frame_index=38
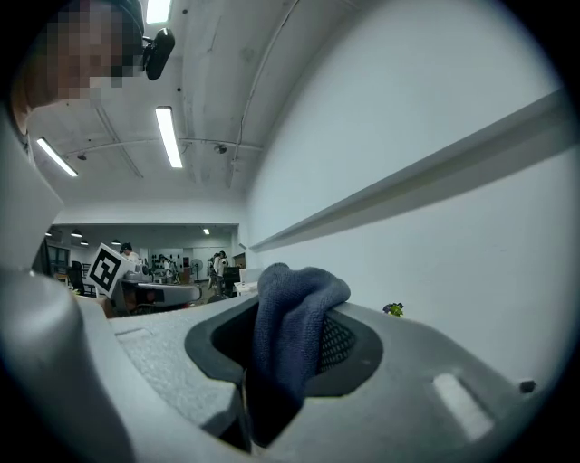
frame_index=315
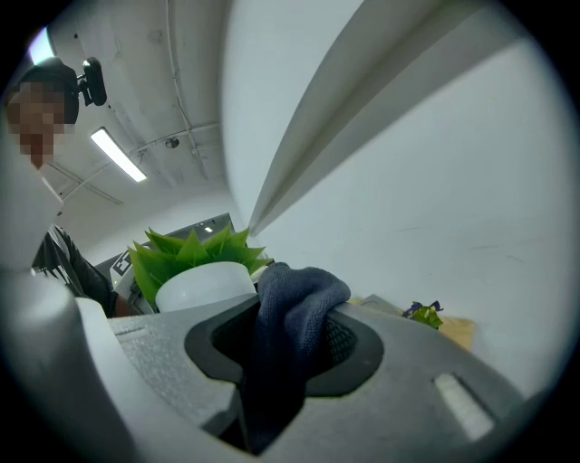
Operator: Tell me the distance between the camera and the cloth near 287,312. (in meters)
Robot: 0.09 meters
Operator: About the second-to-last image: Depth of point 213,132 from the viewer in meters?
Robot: 1.85 meters
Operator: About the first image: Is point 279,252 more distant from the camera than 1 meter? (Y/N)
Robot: Y
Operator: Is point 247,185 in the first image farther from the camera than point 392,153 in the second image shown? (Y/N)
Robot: Y
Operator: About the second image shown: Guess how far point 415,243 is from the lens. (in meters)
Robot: 0.31 meters
